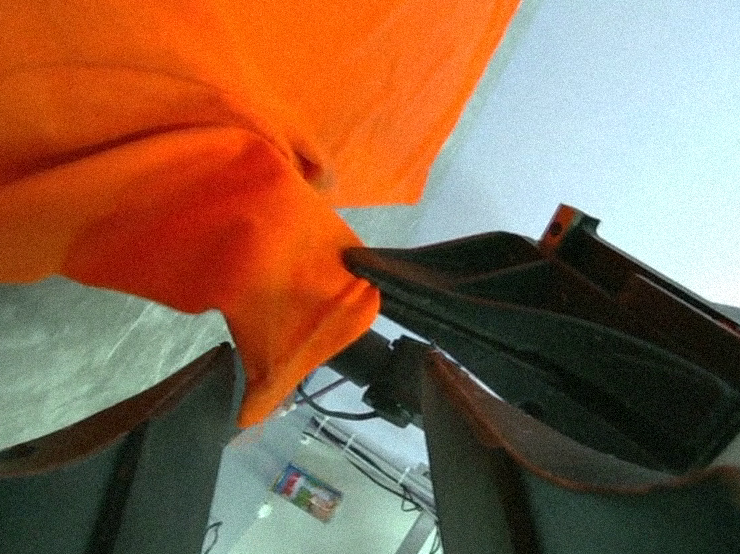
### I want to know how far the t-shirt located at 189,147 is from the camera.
15.0cm

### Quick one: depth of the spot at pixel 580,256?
21.4cm

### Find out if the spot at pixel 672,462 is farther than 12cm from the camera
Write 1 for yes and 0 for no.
1

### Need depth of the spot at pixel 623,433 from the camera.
16.1cm

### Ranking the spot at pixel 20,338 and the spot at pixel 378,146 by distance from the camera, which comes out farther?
The spot at pixel 378,146

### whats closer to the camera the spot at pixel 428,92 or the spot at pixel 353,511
The spot at pixel 428,92

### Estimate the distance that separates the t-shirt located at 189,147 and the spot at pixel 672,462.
17.0cm

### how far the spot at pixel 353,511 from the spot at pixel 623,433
90.8cm

